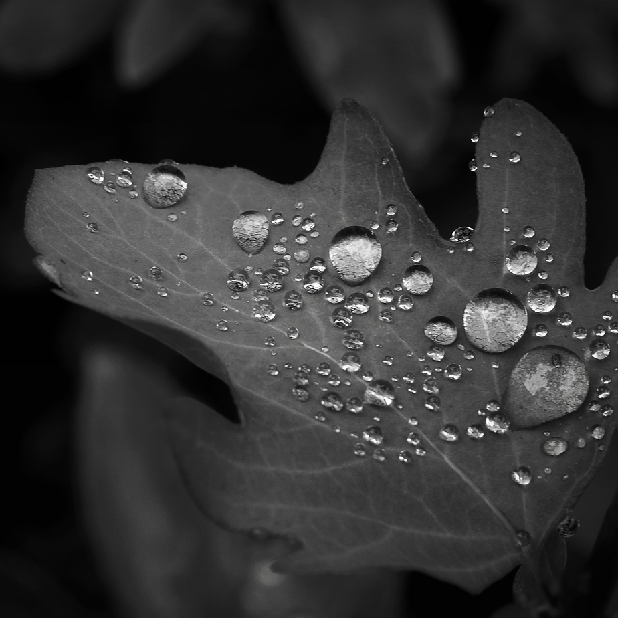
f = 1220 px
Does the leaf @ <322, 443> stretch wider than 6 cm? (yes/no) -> No
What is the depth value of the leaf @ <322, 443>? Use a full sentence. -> The distance from the camera to the leaf @ <322, 443> is 8.6 cm.
